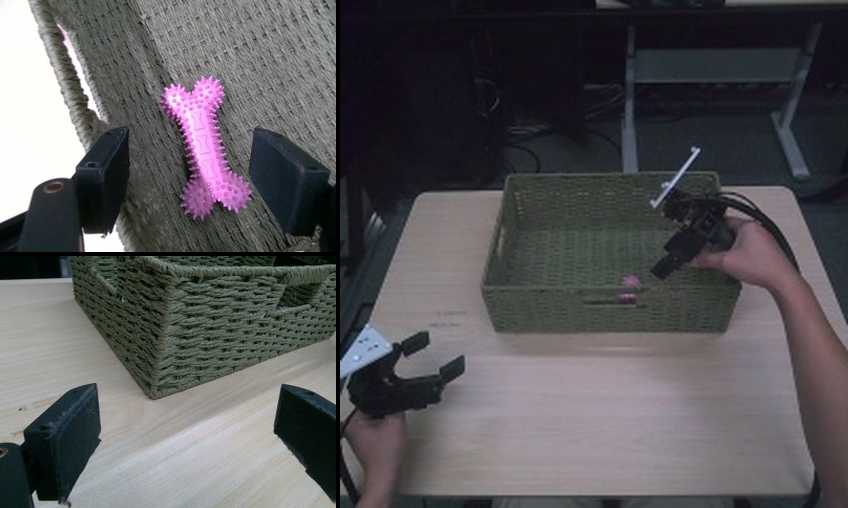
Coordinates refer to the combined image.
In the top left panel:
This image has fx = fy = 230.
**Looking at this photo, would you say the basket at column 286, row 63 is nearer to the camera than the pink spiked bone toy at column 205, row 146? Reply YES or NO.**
NO

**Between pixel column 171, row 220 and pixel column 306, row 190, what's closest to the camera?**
pixel column 306, row 190

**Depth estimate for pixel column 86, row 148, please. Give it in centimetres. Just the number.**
10.1

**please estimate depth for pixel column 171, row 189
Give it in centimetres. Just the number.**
21.7

